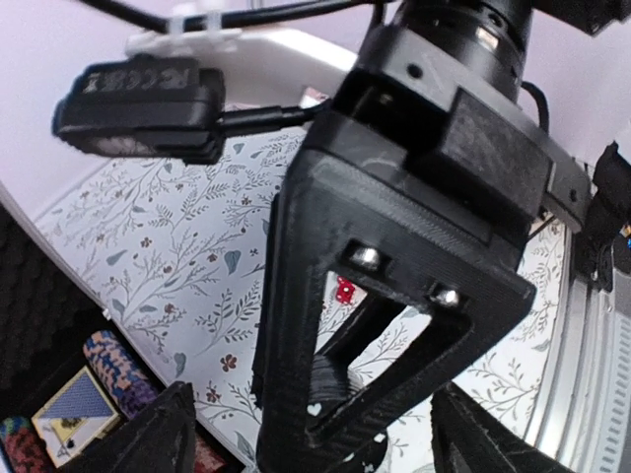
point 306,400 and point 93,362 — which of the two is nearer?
point 306,400

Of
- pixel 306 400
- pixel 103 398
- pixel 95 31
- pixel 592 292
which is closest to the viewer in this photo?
pixel 306 400

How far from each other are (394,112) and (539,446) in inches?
12.84

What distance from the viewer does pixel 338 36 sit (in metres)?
0.640

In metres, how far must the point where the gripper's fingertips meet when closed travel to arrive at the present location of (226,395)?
0.216

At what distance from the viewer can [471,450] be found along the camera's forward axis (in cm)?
6.7

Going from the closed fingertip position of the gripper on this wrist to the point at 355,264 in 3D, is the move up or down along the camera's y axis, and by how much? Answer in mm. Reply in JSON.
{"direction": "up", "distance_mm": 45}

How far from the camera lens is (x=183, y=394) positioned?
3.54 inches

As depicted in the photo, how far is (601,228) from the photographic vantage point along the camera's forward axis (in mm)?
326

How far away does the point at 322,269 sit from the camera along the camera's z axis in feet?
0.233

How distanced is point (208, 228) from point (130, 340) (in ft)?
0.579

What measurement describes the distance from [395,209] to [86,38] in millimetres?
611

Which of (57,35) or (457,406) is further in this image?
(57,35)

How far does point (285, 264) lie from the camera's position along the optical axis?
0.071 m

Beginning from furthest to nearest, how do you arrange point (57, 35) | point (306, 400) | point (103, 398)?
point (57, 35) > point (103, 398) > point (306, 400)

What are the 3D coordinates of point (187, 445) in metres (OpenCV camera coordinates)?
(-0.040, 0.069, 0.088)

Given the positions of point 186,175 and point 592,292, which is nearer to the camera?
point 592,292

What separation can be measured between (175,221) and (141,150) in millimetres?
355

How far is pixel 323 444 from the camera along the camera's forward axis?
74mm

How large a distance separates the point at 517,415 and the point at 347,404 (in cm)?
26.9

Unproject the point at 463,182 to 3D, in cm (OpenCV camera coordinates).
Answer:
(3.2, -1.0, 6.6)

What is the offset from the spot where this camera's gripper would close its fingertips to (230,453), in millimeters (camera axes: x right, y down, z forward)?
(-63, 117, 119)

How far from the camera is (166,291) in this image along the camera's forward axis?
0.347 m

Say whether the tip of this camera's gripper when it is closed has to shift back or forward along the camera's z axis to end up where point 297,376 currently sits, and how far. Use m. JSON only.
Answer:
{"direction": "back", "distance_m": 0.020}

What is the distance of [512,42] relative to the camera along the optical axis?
0.086 meters

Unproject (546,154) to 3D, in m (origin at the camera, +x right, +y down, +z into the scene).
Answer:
(0.056, -0.019, 0.066)

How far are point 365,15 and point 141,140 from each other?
2.157ft
